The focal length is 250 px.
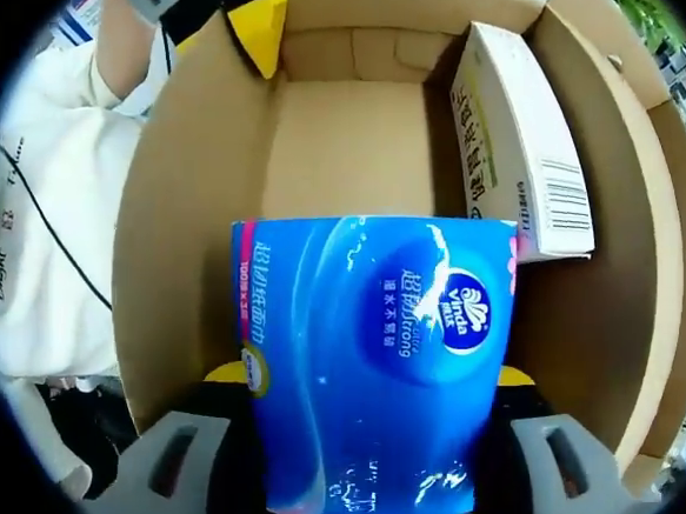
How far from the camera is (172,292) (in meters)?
0.084

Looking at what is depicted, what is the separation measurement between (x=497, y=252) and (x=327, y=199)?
0.096 meters

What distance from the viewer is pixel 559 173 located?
0.058 m

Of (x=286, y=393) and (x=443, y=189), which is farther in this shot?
(x=443, y=189)

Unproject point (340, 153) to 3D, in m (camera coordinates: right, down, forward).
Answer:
(-0.002, -0.061, 0.137)

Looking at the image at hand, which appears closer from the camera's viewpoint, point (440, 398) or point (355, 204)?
point (440, 398)

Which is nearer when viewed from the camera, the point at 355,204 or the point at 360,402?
the point at 360,402

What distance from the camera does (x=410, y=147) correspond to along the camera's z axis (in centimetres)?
13.3

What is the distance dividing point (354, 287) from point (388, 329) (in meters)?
0.014

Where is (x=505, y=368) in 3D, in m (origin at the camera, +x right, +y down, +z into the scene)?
(0.066, 0.047, 0.079)

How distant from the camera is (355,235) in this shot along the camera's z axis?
0.218 ft

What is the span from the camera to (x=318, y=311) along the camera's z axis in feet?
0.214

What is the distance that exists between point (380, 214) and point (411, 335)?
3.28 inches

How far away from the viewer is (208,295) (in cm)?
10.9

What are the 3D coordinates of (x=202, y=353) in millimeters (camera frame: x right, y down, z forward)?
(-69, 47, 101)

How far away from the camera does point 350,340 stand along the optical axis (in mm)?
63

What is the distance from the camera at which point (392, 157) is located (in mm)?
134

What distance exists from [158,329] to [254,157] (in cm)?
11.1

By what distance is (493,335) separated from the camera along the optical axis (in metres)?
0.058

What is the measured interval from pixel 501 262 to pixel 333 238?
1.91 inches

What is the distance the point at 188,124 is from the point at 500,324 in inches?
5.41
